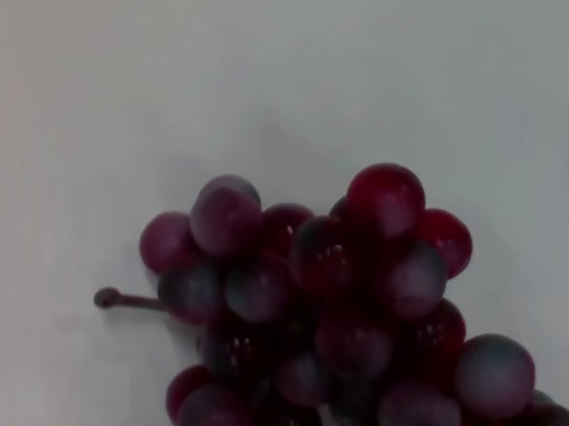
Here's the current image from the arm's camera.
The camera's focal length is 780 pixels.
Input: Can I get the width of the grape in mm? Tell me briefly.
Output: roughly 18 millimetres
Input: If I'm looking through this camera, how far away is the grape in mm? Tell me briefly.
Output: Depth: 181 millimetres.
